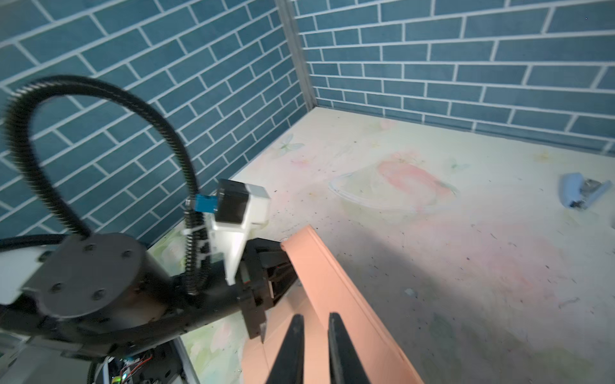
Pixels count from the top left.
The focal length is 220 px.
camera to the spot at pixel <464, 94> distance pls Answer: 513 mm.
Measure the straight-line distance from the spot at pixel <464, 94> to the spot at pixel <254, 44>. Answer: 594 mm.
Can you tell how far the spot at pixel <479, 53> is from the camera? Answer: 447 mm.
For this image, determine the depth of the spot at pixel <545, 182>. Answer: 392 mm.
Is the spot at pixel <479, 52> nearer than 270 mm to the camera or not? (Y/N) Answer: N.
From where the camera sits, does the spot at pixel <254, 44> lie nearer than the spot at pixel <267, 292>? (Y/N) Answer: N.
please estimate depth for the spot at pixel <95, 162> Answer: 497 mm.
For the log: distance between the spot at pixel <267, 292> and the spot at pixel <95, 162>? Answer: 554 mm.
